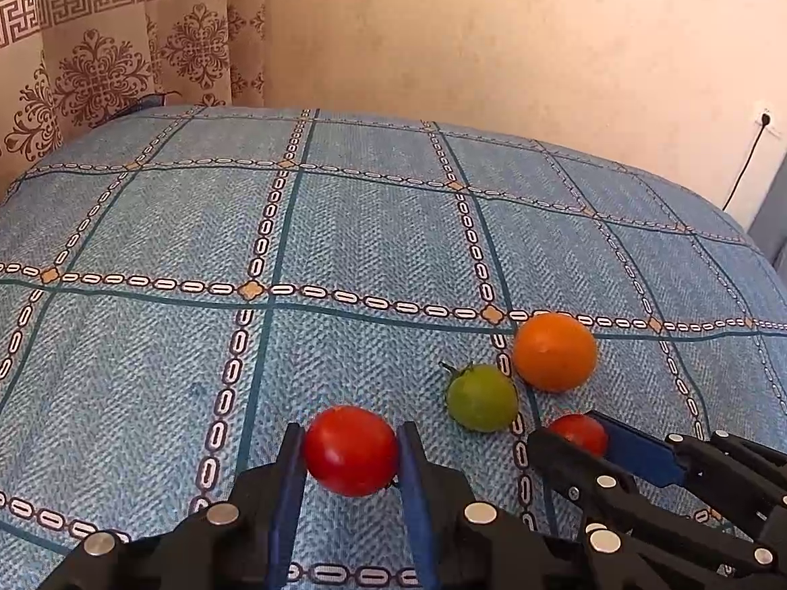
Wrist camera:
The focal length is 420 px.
(1) Which way would a fan aimed from the orange fruit located at 551,348 at the red tomato located at 349,448 push the air, right or left as seen by the camera?
Solution: Left.
(2) Which direction, left or right as seen by the camera, moves the green tomato located at 481,396 horizontally farther from the red tomato located at 349,448?
Solution: Right.
(3) To push the orange fruit located at 551,348 off the nearer of the photo's left and right edges, which side of it do I poke, right or left?
Solution: Left.
(4) Moving straight from the camera at a steady speed, which of the green tomato located at 481,396 or the red tomato located at 349,448 would be reached sooner?
Solution: The red tomato.
